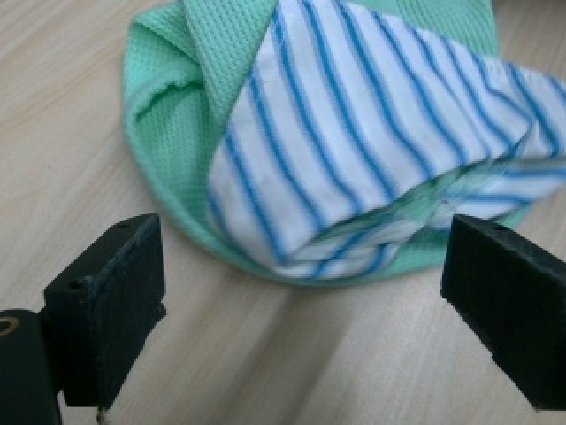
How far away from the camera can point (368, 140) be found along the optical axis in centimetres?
13.4

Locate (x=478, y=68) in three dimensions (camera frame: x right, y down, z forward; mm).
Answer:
(75, -55, 148)

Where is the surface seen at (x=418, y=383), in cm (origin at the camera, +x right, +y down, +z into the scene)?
(4.7, 6.0, 13.5)

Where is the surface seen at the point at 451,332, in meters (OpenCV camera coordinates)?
(0.062, 0.044, 0.143)

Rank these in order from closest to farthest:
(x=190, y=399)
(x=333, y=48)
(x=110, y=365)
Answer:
(x=110, y=365), (x=190, y=399), (x=333, y=48)

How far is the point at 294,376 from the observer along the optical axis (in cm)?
13.0

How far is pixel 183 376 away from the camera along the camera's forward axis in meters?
0.124

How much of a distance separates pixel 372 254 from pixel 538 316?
6.6cm

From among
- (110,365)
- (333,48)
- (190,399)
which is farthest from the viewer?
(333,48)

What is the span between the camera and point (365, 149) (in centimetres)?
13.2

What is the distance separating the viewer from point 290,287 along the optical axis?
13.9 centimetres

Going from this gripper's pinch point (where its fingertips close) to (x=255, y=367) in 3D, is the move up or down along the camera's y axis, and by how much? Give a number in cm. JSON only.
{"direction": "down", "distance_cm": 4.5}

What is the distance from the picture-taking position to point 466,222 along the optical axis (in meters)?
0.090

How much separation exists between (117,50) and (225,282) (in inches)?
4.40

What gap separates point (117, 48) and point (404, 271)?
15.1 centimetres

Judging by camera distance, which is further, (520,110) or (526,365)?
(520,110)

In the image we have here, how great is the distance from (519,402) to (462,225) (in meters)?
0.091

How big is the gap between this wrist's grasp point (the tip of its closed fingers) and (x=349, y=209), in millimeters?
20

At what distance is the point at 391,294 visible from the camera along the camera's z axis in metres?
0.144

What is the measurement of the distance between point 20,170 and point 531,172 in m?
0.191

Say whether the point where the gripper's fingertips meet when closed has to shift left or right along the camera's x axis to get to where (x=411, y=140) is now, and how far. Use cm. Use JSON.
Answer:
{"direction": "right", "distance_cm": 3.8}

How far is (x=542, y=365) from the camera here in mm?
70

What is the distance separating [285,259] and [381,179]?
0.135 feet

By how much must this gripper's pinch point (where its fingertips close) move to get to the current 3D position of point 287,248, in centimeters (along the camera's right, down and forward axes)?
(-0.5, 0.4, 0.7)

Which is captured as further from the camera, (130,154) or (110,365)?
(130,154)

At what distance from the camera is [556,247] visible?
16.2 centimetres
